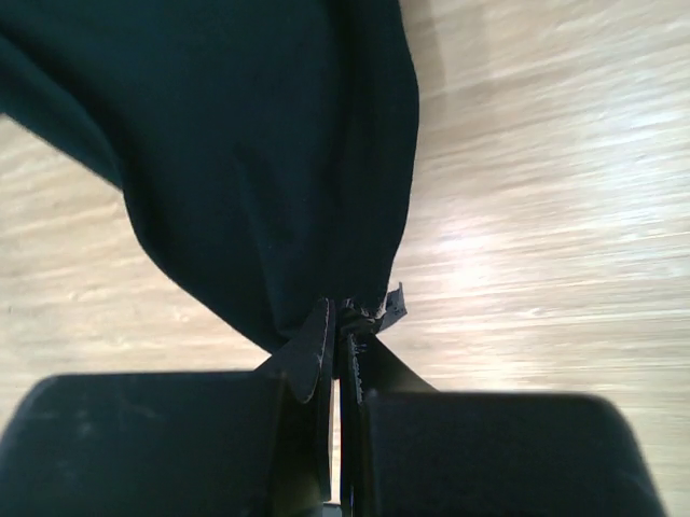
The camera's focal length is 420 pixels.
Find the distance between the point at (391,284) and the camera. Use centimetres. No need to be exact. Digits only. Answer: 25
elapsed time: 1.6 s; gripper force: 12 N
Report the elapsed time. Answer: 1.6 s
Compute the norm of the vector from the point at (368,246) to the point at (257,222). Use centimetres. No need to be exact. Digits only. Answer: 7
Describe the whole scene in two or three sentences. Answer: A piece of dark fabric with soft folds lies across a pale surface with a wood-grain pattern. Two black gripper fingers reach in from the bottom edge, with their tips meeting at the end of the fabric. Light reflects off the surface on the right side.
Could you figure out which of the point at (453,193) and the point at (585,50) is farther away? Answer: point at (453,193)
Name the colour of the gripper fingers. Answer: The gripper fingers are black.
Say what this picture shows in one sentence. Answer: The picture shows a black gripper at the end of a dark piece of cloth on a light wood-grain surface.
